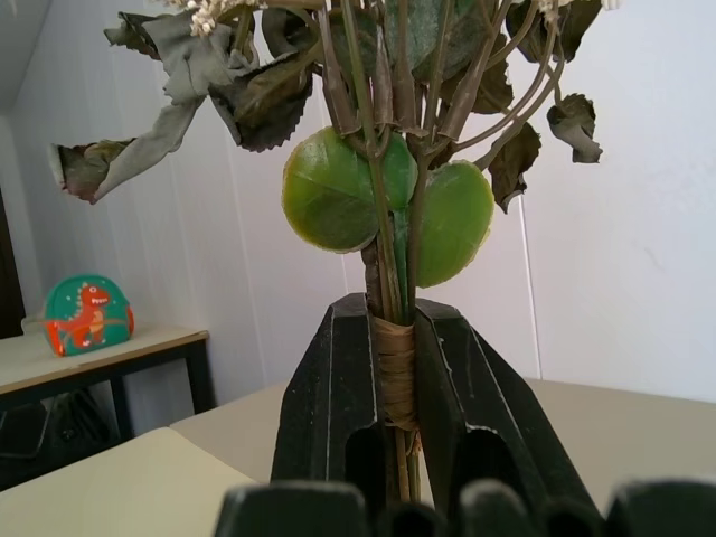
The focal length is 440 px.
How far away does the spot at pixel x=699, y=115 sit from the point where this was shot? Roughly is fine.
456 mm.
The spot at pixel x=696, y=177 or the spot at pixel x=426, y=33: which one is farther away from the camera?
The spot at pixel x=696, y=177.
Camera distance of the spot at pixel x=425, y=410? Roughly is fine.
76 mm.
How far does the spot at pixel x=391, y=351 lie from the point of view of this shot? Roughly is fine.
87 mm.
In the actual world, the spot at pixel x=252, y=118 is how far from the spot at pixel x=426, y=33? Roughly is fine.
40 mm.
The spot at pixel x=699, y=115 to the spot at pixel x=696, y=177, how far? Roughly is fine.
63 mm.
Depth estimate for the spot at pixel x=399, y=401, please. Roughly is fine.
86 mm.
Tell me the distance between the camera and the spot at pixel x=252, y=118. Roughly is fine.
94 mm.
